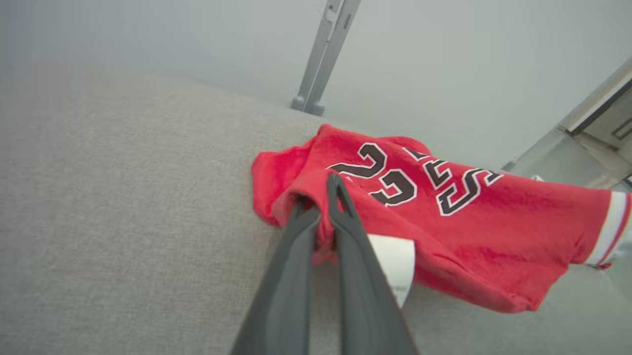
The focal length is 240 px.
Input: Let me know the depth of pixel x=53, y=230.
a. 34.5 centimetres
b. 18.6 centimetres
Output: b. 18.6 centimetres
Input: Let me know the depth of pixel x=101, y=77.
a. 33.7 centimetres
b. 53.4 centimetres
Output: a. 33.7 centimetres
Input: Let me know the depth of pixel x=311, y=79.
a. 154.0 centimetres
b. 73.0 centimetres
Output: b. 73.0 centimetres
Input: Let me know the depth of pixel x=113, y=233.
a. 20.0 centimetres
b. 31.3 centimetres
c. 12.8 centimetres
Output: a. 20.0 centimetres
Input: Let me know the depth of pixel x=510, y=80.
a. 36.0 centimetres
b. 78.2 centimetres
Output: b. 78.2 centimetres
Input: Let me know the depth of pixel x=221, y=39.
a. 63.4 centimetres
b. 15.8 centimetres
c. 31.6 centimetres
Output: a. 63.4 centimetres
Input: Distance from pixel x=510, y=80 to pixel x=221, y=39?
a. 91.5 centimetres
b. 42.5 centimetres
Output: a. 91.5 centimetres
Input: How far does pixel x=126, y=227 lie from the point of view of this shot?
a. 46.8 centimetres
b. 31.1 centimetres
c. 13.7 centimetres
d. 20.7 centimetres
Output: d. 20.7 centimetres
